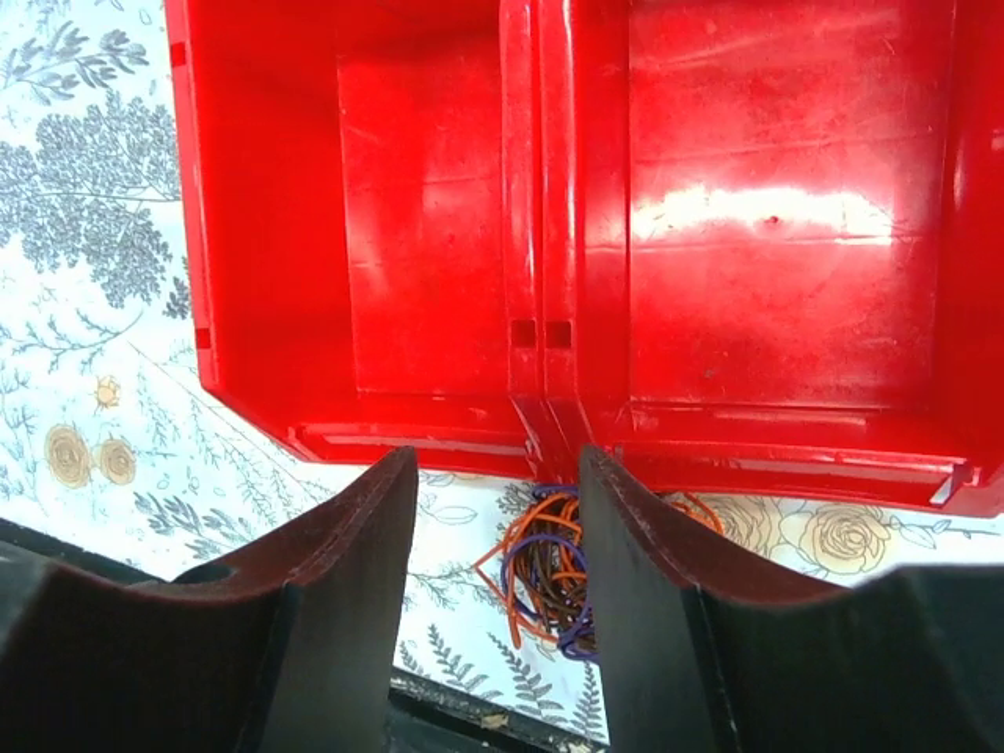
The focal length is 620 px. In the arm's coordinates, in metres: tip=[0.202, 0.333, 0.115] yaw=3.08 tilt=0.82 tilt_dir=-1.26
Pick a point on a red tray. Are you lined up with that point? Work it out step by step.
Red tray: pixel (684, 236)
Going straight down, the gripper lands at: (541, 435)
Gap right in the picture ~ 0.032 m
Gap up in the picture ~ 0.062 m
Picture right, in the arm's axes = (cos(yaw), sin(yaw)) = (cos(3.08), sin(3.08)) = (-0.998, 0.062)
Picture up, in the arm's axes = (-sin(yaw), cos(yaw)) = (-0.062, -0.998)
Move = gap right * picture right + gap up * picture up = 0.032 * (-0.998, 0.062) + 0.062 * (-0.062, -0.998) = (-0.036, -0.060) m
Target = tip + move = (0.202, 0.333) + (-0.036, -0.060) = (0.166, 0.273) m
Length of the move = sqrt((-0.036)**2 + (-0.060)**2) = 0.070 m
Lined up (within 0.02 m)? 0.070 >= 0.02, so no
